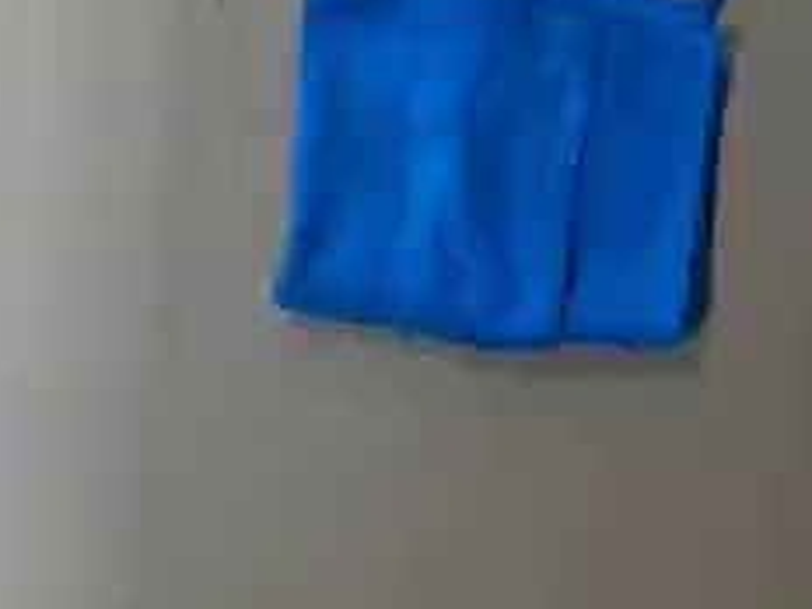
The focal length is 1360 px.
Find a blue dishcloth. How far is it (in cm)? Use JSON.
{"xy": [505, 134], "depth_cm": 55.8}
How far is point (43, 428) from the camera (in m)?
0.591
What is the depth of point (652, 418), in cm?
58.4
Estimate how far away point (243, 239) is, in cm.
57.5
